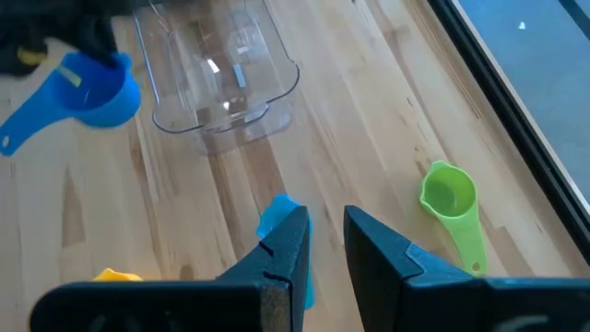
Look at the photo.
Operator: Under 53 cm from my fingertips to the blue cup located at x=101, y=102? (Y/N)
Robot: Y
